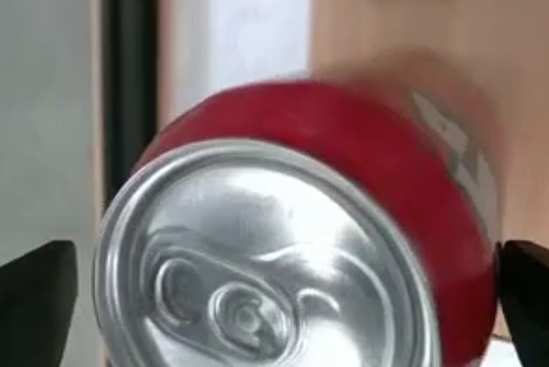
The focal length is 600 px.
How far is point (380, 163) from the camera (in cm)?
8.3
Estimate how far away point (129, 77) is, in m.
0.271
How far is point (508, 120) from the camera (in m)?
0.173
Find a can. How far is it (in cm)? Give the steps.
Pixel: (296, 291)
Opposite edges: (95, 279), (494, 279)
Apparent size = 494 - 95 = 399 px
True size: about 6.1 cm
Distance = focal length * true size / apparent size = 600 * 6.1 / 399 = 9.2 cm
